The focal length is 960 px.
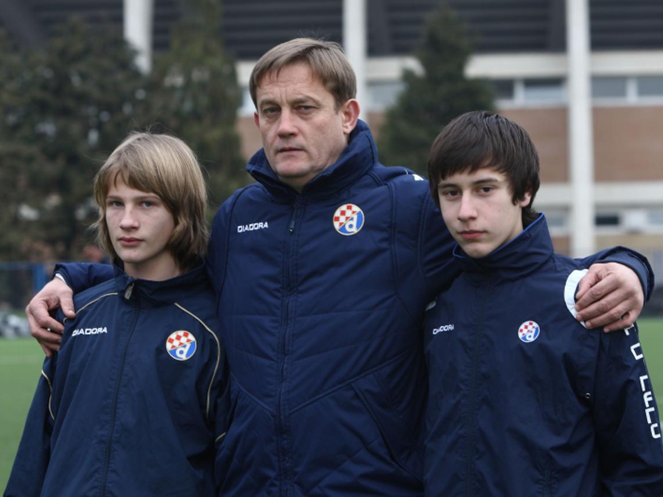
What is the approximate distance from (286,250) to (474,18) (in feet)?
114

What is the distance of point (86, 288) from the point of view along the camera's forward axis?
137 inches

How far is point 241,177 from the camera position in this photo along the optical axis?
27.1m

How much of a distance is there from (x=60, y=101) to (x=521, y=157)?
25228 millimetres

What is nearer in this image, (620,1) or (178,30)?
(178,30)

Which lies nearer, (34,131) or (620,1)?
(34,131)

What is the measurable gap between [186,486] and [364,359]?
681mm

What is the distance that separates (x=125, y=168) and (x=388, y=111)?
27.9m

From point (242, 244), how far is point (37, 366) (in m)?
11.8

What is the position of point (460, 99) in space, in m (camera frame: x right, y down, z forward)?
(3.98, -4.59, 29.72)

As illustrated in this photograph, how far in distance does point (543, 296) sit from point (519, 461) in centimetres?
48

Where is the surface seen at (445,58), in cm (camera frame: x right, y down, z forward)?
(356, -595, 3011)

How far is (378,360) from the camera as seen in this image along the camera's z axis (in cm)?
292

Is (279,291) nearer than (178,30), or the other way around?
(279,291)

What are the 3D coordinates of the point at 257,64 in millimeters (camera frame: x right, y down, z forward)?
(-235, -584, 3047)

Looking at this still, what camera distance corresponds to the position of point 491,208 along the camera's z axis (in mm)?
2839

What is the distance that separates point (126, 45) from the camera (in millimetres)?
28522

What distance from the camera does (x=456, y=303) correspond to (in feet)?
9.52

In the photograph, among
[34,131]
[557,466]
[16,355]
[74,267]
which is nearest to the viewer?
[557,466]

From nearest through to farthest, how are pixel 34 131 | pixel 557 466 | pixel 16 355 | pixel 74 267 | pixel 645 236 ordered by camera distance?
pixel 557 466 → pixel 74 267 → pixel 16 355 → pixel 34 131 → pixel 645 236

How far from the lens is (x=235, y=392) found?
300 centimetres

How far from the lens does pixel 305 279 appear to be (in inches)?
118

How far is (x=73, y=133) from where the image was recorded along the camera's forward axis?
25.8m
